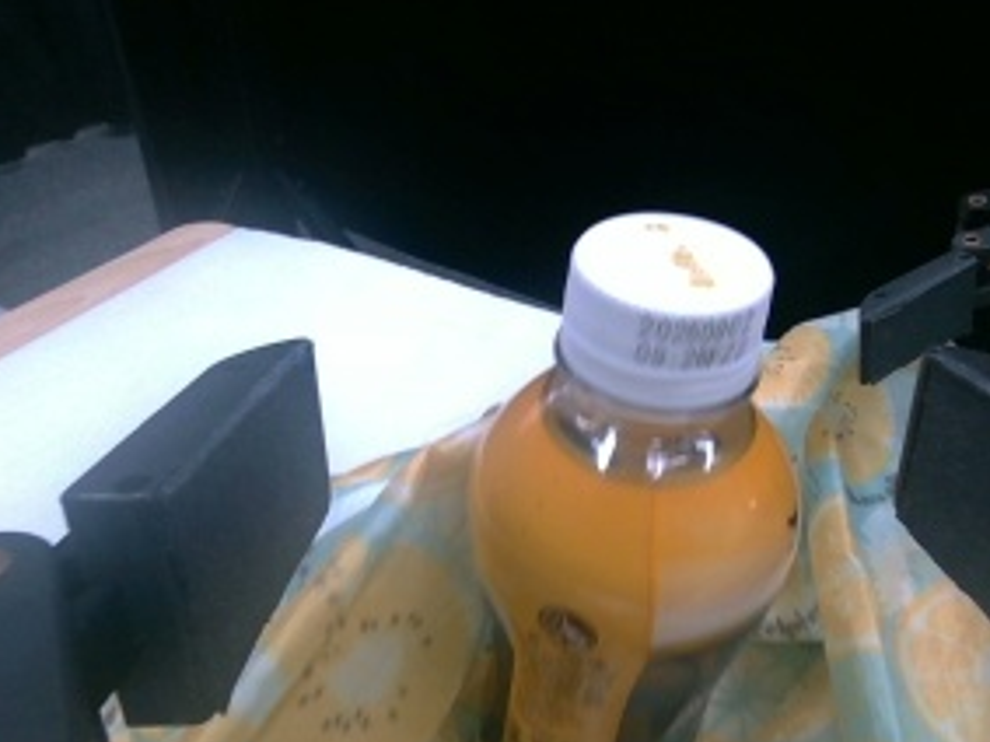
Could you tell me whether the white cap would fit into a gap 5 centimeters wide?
Yep
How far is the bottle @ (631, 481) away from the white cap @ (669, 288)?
3 centimeters
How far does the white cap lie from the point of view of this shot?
11 centimeters
